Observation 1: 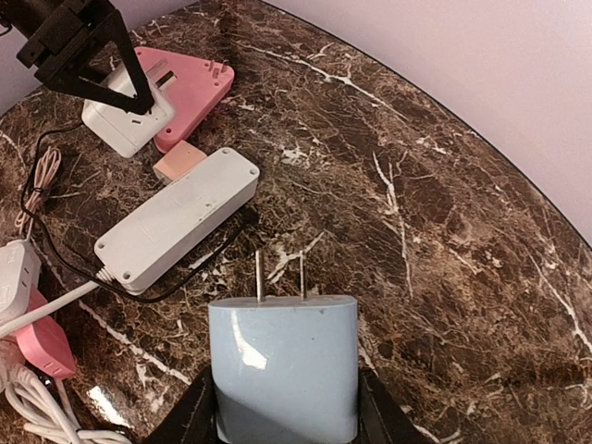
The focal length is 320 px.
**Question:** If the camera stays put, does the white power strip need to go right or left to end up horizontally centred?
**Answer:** Right

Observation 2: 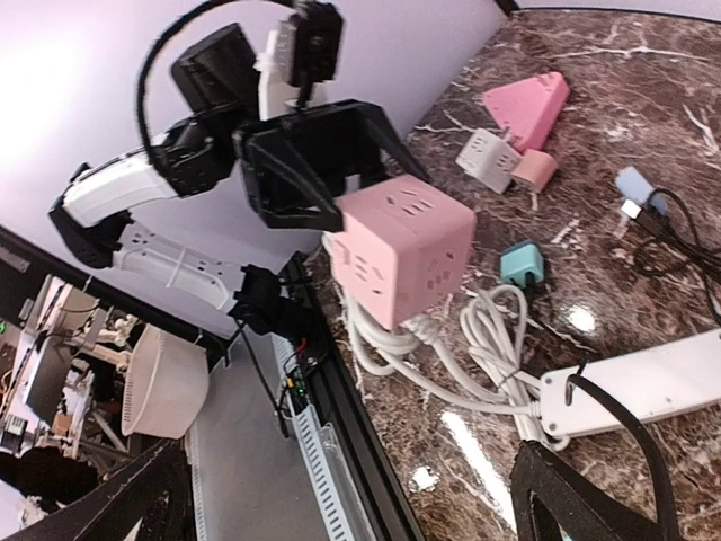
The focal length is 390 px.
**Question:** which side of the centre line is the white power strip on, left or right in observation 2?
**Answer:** Right

